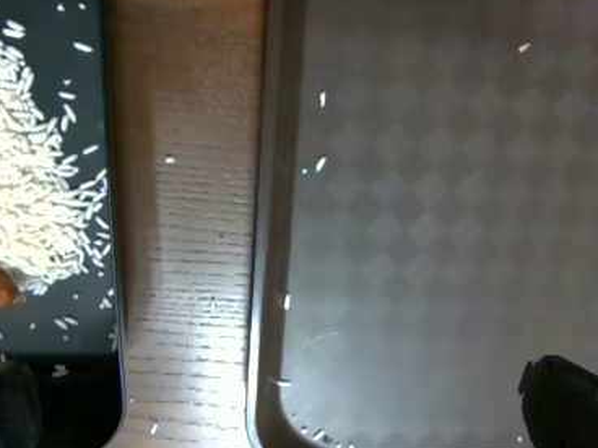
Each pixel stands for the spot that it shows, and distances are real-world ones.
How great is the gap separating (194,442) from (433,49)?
196 mm

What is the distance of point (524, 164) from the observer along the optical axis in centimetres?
21.7

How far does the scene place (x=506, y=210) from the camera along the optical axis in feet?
0.727

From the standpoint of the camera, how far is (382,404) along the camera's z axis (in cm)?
24.4

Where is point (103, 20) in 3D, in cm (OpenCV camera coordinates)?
(-6.9, -7.2, 18.0)

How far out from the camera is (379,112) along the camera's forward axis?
0.664 ft

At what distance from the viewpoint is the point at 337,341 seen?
0.756 ft

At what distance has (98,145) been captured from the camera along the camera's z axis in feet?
0.632

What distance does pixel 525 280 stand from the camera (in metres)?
0.233

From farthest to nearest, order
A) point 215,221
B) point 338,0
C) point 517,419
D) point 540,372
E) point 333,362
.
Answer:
point 517,419 > point 333,362 > point 215,221 > point 338,0 > point 540,372

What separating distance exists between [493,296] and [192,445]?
149mm

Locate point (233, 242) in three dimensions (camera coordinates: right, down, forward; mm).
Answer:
(-27, 7, 213)

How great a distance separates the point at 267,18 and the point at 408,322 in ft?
0.452

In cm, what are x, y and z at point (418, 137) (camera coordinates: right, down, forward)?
(4.6, -3.4, 20.7)

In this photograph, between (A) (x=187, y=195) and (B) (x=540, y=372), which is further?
(A) (x=187, y=195)

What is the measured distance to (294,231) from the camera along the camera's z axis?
8.37 inches

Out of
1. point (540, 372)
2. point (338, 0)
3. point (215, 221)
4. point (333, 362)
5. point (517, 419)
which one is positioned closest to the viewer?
point (540, 372)

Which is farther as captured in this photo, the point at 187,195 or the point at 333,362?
the point at 333,362

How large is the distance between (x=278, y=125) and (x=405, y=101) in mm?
50

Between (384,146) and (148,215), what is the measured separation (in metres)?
0.096

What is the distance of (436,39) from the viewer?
0.646 feet

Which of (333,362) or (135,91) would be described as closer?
(135,91)

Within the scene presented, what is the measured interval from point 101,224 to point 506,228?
0.164 metres
